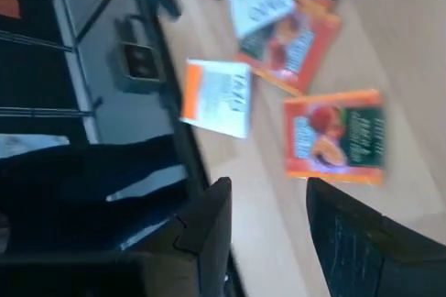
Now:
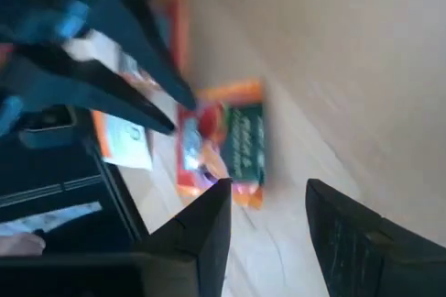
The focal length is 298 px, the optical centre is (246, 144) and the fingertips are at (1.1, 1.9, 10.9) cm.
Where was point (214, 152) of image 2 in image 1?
[331, 144]
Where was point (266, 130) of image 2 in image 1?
[384, 130]
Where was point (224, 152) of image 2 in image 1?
[343, 144]
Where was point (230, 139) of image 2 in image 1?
[348, 134]
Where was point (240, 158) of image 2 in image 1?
[358, 148]
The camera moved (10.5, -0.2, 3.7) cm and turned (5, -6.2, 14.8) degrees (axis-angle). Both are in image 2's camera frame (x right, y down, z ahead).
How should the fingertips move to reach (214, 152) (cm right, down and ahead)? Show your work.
Same point in image 1: (331, 144)
Lens distortion: small
With the camera's turn undone = (331, 144) rotated by (-5, 6.2, -14.8) degrees = (367, 143)
Disparity in x = 367 - 214 = 153 px
Pixels from centre = 367 - 246 = 121 px
Depth = (focal length · move right - pixels from centre · move ahead) / disparity = (298 · 10.5 - 121 · 3.7) / 153 = (3129 - 447.7) / 153 = 2681.3 / 153 = 17.5 cm
Right of the camera = (x - centre x) · depth / focal length = (214 - 246) · 17.5 / 298 = -1.9 cm
Down from the camera = (y - centre y) · depth / focal length = (152 - 144) · 17.5 / 298 = 0.5 cm
Offset = (right, down, depth) - fingertips = (-1.9, 0.5, 17.5) - (1.1, 1.9, 10.9) = (-3.0, -1.4, 6.6) cm
If I closed now, would that point be between the fingertips? no
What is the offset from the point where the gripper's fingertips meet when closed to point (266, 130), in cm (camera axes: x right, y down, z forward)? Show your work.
Same point in image 1: (384, 130)
Lens distortion: small
With the camera's turn undone = (384, 130) rotated by (-5, 6.2, -14.8) degrees = (419, 115)
Disparity in x = 419 - 266 = 153 px
Pixels from centre = 419 - 246 = 173 px
Depth = (focal length · move right - pixels from centre · move ahead) / disparity = (298 · 10.5 - 173 · 3.7) / 153 = (3129 - 640.1) / 153 = 2488.9 / 153 = 16.3 cm
Right of the camera = (x - centre x) · depth / focal length = (266 - 246) · 16.3 / 298 = 1.1 cm
Down from the camera = (y - centre y) · depth / focal length = (130 - 144) · 16.3 / 298 = -0.8 cm
Offset = (right, down, depth) - fingertips = (1.1, -0.8, 16.3) - (1.1, 1.9, 10.9) = (0.0, -2.7, 5.4) cm
If I closed now, would that point be between the fingertips? no
